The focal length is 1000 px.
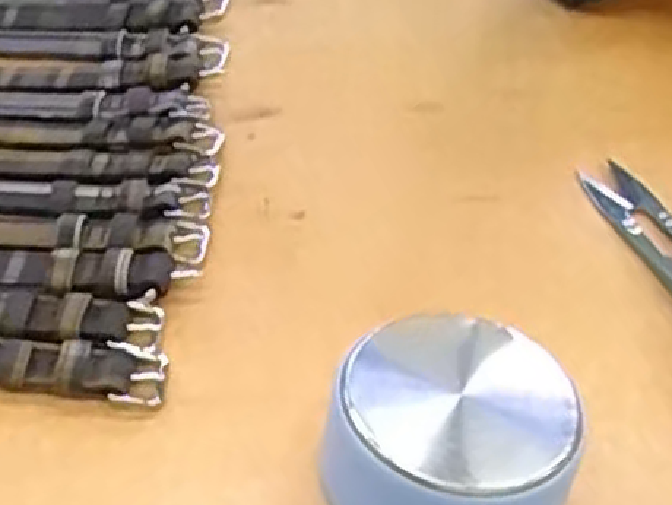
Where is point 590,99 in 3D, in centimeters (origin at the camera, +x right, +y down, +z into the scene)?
(11.0, -6.6, 44.5)

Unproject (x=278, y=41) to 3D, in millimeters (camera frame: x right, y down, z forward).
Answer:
(-27, -100, 475)

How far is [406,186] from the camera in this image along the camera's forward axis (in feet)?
1.333

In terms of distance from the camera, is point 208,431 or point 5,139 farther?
point 5,139

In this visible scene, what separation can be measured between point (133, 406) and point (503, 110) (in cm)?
21.0

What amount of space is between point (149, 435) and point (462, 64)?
0.233 metres

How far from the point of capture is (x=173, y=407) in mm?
333

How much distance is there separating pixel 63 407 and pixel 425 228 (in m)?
0.154

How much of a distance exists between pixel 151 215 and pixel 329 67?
4.84 inches

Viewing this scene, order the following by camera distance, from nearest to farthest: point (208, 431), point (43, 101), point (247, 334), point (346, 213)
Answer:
point (208, 431) < point (247, 334) < point (346, 213) < point (43, 101)

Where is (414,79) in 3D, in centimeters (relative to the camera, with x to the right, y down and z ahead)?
(3.5, -7.8, 45.5)

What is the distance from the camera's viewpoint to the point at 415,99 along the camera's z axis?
1.453ft

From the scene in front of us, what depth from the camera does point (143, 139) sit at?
41.5 cm

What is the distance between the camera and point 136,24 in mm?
472

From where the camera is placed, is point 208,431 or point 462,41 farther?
point 462,41

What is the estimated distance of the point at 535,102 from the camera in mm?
445

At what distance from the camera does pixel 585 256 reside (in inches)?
15.16

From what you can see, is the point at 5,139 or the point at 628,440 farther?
the point at 5,139

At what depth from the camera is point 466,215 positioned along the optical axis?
39.8 cm

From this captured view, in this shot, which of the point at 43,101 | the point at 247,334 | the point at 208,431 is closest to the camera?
the point at 208,431

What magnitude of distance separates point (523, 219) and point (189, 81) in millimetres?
159

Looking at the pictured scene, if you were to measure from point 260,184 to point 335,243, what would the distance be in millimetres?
44

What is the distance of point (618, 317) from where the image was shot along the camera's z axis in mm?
365
